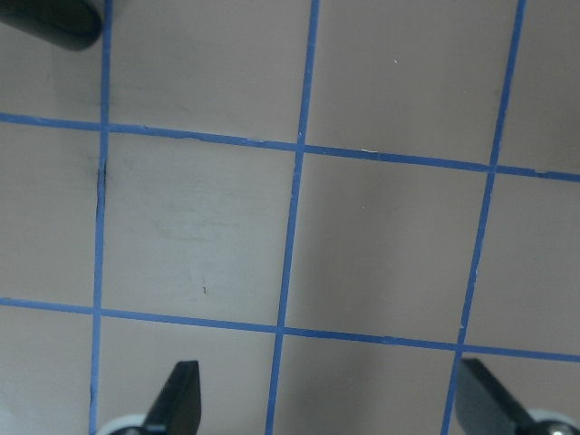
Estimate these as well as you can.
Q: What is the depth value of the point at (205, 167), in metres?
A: roughly 0.519 metres
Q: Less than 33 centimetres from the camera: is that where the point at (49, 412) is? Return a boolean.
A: false
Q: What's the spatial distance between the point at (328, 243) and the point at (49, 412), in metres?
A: roughly 0.446 metres
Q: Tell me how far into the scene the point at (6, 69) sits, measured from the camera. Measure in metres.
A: roughly 0.500 metres
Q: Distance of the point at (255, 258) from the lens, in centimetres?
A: roughly 53.7 centimetres
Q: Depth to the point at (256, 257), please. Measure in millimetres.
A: roughly 537 millimetres
